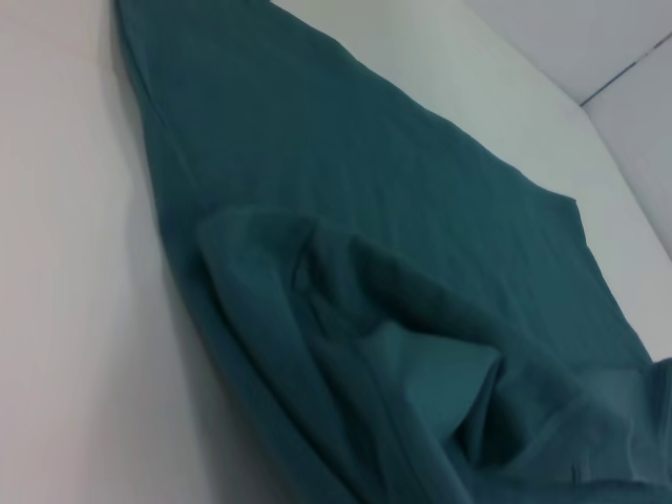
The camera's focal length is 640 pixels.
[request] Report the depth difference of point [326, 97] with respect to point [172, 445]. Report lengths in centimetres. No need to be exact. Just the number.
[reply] 23
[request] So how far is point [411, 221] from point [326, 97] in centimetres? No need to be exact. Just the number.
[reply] 10
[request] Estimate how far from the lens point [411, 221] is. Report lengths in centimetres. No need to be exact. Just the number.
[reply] 43
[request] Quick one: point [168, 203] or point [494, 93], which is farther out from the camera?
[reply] point [494, 93]
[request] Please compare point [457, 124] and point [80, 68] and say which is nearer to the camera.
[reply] point [80, 68]
